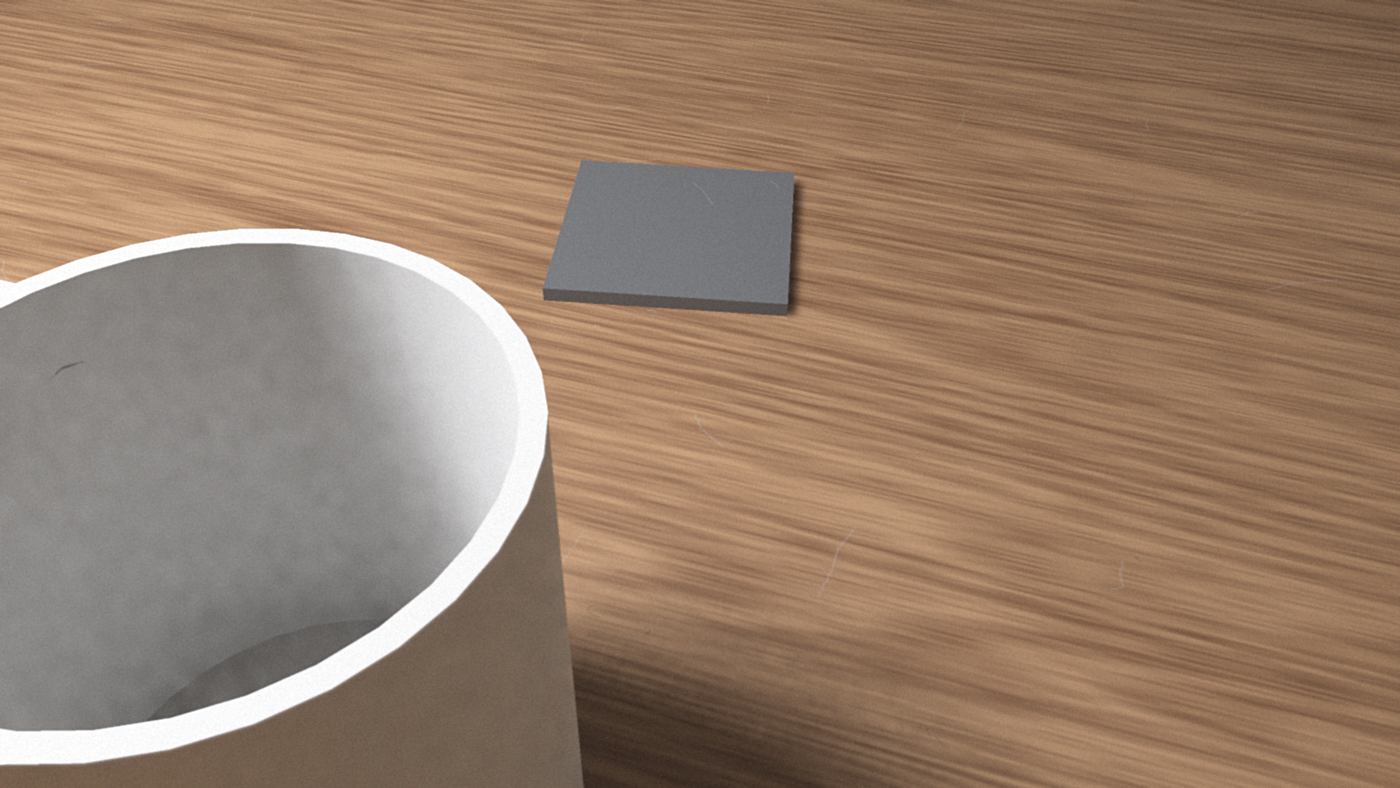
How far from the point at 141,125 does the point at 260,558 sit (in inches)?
7.91

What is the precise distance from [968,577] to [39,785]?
0.530ft

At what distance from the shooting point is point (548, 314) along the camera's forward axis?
0.916ft

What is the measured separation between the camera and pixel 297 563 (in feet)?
0.644

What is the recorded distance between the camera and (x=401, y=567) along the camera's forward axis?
0.649 feet

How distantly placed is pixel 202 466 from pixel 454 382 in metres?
0.046

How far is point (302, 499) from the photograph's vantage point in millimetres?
187

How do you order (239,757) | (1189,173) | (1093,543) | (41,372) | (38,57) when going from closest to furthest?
(239,757), (41,372), (1093,543), (1189,173), (38,57)

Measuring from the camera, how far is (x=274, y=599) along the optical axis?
7.86 inches

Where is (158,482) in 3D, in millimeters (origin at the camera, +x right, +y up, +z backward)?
(-79, -13, -174)

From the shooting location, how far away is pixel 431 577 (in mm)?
197

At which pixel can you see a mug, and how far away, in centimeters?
(276,525), 18.9 centimeters

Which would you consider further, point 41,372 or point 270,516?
point 270,516

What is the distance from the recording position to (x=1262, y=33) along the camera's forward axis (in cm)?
39.6

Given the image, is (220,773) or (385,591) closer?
(220,773)

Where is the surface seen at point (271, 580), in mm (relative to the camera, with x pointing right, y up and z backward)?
(-71, -31, -197)

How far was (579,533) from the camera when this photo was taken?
0.229 meters

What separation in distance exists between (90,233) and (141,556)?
0.509ft
